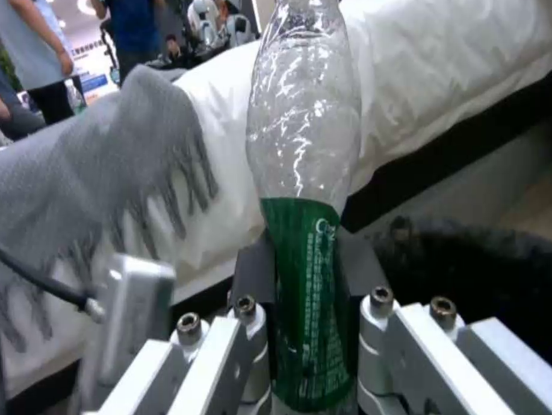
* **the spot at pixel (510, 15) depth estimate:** 64.7 centimeters
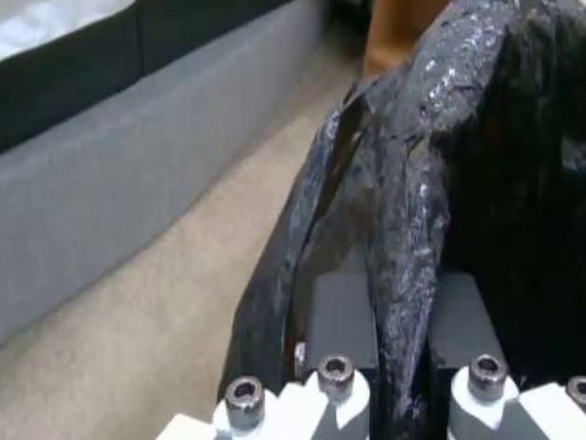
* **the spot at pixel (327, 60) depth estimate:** 128.6 centimeters
